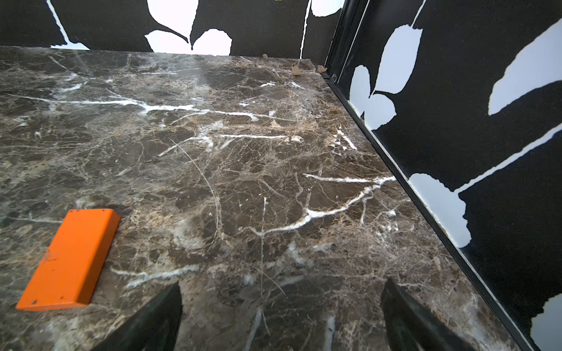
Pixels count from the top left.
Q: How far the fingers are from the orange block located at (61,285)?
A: About 13.4 centimeters.
